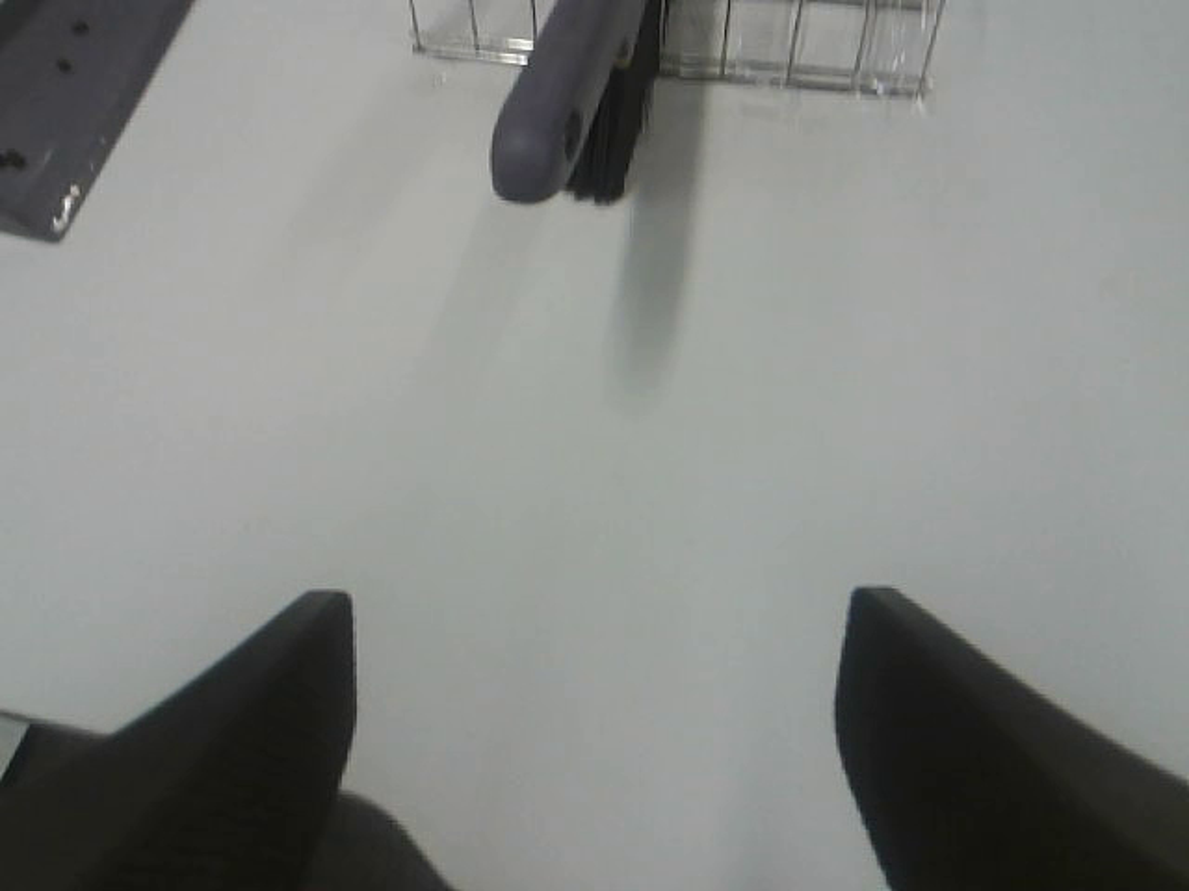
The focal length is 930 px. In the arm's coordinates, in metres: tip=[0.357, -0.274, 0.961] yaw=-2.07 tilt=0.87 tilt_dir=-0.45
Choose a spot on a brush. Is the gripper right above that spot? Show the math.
Brush: at (558, 95)
Where the gripper would land: (616, 826)
Offset right in the image ≈ -0.015 m
Offset up in the image ≈ 0.218 m
Image right, in the arm's axes = (cos(yaw), sin(yaw)) = (cos(-2.07), sin(-2.07)) = (-0.479, -0.878)
Image up, in the arm's axes = (-sin(yaw), cos(yaw)) = (0.878, -0.479)
Move = offset right · image right + offset up · image up = -0.015 · (-0.479, -0.878) + 0.218 · (0.878, -0.479) = (0.199, -0.091) m
New position = tip + move = (0.357, -0.274) + (0.199, -0.091) = (0.556, -0.365) m
Distance to move = √(0.199² + (-0.091)²) = 0.219 m
Lined up (within 0.02 m)? 0.219 ≥ 0.02, so no
